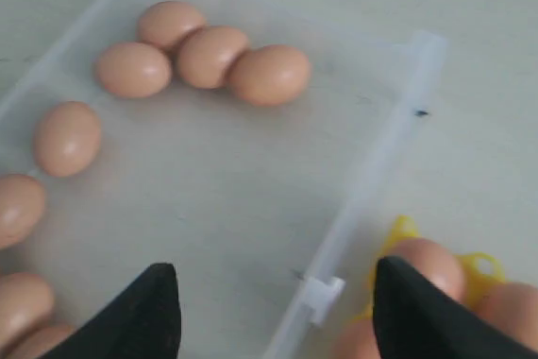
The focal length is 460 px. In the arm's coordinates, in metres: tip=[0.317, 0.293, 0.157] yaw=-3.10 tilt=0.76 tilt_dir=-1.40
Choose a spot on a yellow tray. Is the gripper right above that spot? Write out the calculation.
Yellow tray: pixel (483, 268)
Going straight down, the gripper lands at: (299, 333)
Error right in the picture: about 0.099 m
Error up in the picture: about 0.031 m
Picture right, in the arm's axes = (cos(yaw), sin(yaw)) = (cos(-3.10), sin(-3.10)) = (-0.999, -0.042)
Picture up, in the arm's axes = (-sin(yaw), cos(yaw)) = (0.042, -0.999)
Move = error right * picture right + error up * picture up = 0.099 * (-0.999, -0.042) + 0.031 * (0.042, -0.999) = (-0.098, -0.035) m
New position = tip + move = (0.317, 0.293) + (-0.098, -0.035) = (0.219, 0.258) m
Length of the move = sqrt((-0.098)^2 + (-0.035)^2) = 0.104 m
Lined up (within 0.02 m)? 0.104 >= 0.02, so no
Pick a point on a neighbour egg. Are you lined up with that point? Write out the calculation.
Neighbour egg: pixel (68, 131)
Going straight down, the gripper lands at: (299, 333)
Error right in the picture: about -0.153 m
Error up in the picture: about 0.126 m
Picture right, in the arm's axes = (cos(yaw), sin(yaw)) = (cos(-3.10), sin(-3.10)) = (-0.999, -0.042)
Picture up, in the arm's axes = (-sin(yaw), cos(yaw)) = (0.042, -0.999)
Move = error right * picture right + error up * picture up = -0.153 * (-0.999, -0.042) + 0.126 * (0.042, -0.999) = (0.158, -0.119) m
New position = tip + move = (0.317, 0.293) + (0.158, -0.119) = (0.475, 0.174) m
Length of the move = sqrt(0.158^2 + (-0.119)^2) = 0.198 m
Lined up (within 0.02 m)? 0.198 >= 0.02, so no
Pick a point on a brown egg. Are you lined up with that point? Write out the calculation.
Brown egg: pixel (8, 206)
Going straight down, the gripper lands at: (299, 333)
Error right in the picture: about -0.179 m
Error up in the picture: about 0.073 m
Picture right, in the arm's axes = (cos(yaw), sin(yaw)) = (cos(-3.10), sin(-3.10)) = (-0.999, -0.042)
Picture up, in the arm's axes = (-sin(yaw), cos(yaw)) = (0.042, -0.999)
Move = error right * picture right + error up * picture up = -0.179 * (-0.999, -0.042) + 0.073 * (0.042, -0.999) = (0.182, -0.065) m
New position = tip + move = (0.317, 0.293) + (0.182, -0.065) = (0.499, 0.228) m
Length of the move = sqrt(0.182^2 + (-0.065)^2) = 0.193 m
Lined up (within 0.02 m)? 0.193 >= 0.02, so no
